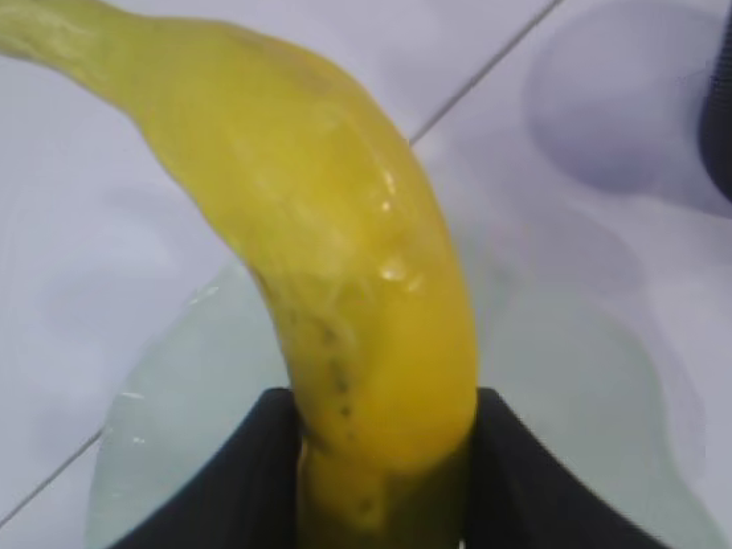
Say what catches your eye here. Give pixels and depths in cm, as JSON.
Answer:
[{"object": "banana", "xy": [327, 248], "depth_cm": 8.9}, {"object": "plate", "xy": [579, 406], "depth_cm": 24.5}]

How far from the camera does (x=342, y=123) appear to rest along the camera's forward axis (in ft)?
0.30

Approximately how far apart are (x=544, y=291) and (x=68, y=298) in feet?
0.77

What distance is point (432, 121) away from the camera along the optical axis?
11.23 inches

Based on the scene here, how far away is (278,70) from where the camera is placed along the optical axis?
9.3cm

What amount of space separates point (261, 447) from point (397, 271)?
33mm

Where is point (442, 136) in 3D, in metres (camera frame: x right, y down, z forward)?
(0.033, -0.060, 0.282)

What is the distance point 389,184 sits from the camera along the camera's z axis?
9.0cm

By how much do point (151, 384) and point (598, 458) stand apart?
0.17 meters

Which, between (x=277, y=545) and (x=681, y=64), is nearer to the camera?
(x=277, y=545)

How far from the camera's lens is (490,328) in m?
0.26

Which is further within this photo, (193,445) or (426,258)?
(193,445)

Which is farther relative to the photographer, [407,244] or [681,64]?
[681,64]

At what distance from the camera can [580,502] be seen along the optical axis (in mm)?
81

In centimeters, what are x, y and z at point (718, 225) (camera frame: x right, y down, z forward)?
(12.9, -1.8, 24.1)

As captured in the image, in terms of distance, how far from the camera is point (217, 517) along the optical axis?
0.257 ft

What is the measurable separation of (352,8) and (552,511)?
0.28m

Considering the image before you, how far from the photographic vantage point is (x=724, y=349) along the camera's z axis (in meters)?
0.23
